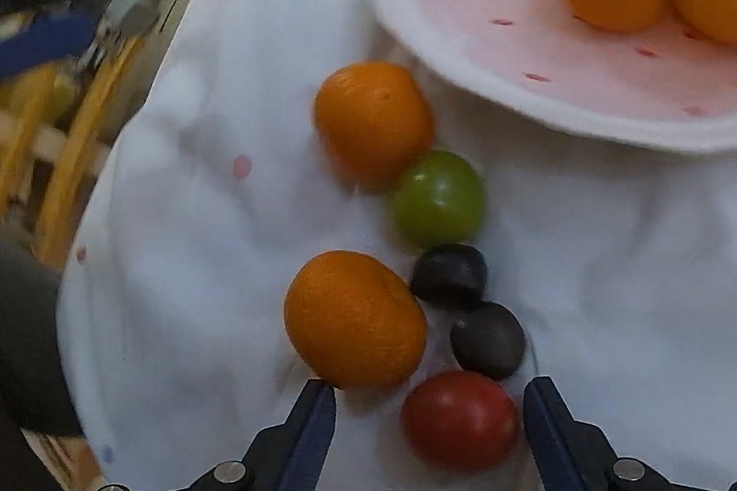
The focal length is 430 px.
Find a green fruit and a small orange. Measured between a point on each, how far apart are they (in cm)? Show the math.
Green fruit: pixel (440, 197), depth ≈ 12.7 cm
Small orange: pixel (355, 318), depth ≈ 11.2 cm
Gap in the image plane ≈ 4.1 cm
Depth gap = 12.7 − 11.2 = 1.5 cm
Total distance = √(gap in the image plane² + depth gap²) = √(4.1² + 1.5²) = 4.4 cm
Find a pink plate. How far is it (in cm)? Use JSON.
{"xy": [587, 86], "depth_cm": 13.5}
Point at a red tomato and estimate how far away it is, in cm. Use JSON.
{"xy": [461, 421], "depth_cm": 10.4}
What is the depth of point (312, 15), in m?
0.165
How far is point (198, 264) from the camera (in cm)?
16.1
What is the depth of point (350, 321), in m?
0.112
